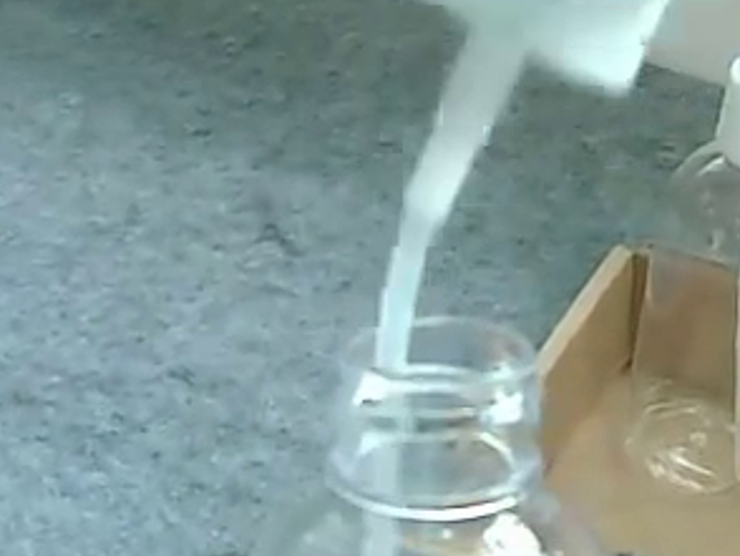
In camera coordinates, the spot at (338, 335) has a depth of 35.1 centimetres.
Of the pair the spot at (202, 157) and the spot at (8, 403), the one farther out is the spot at (202, 157).
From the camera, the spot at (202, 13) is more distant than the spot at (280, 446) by 21.5 centimetres.
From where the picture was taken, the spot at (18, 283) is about 37.5 centimetres away.
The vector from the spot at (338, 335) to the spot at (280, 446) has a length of 4.9 centimetres.
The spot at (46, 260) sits 38.5 centimetres from the camera.
